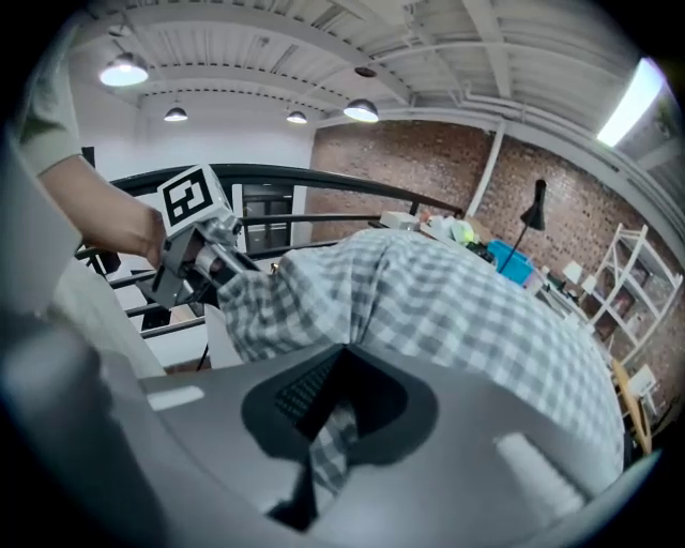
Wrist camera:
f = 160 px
Operator: distance from pixel 410,185 to pixel 462,184 in m?
Robot: Pixel 462,184 lies at a distance from pixel 410,185 of about 1.02 metres.
Operator: How far is pixel 465,160 from me, looking through this camera in m?
Robot: Along the camera's viewing axis, pixel 465,160 is 1.98 metres out.
Operator: What distance separates pixel 330,132 from the camera in m?
Robot: In this image, the depth of pixel 330,132 is roughly 4.38 metres.
Operator: Quick check: how far is pixel 470,233 from pixel 330,126 in m?
Robot: Going straight from pixel 470,233 to pixel 330,126 covers 5.90 metres.
Operator: ok so pixel 410,185 and pixel 462,184, which one is further away from the camera in this shot
Robot: Of pixel 410,185 and pixel 462,184, the more distant from the viewpoint is pixel 410,185.
Operator: What is the distance between the camera and pixel 330,126 in m?
Robot: In camera coordinates, pixel 330,126 has a depth of 4.33 metres.
Operator: Pixel 214,263 closer than pixel 470,233?
Robot: yes
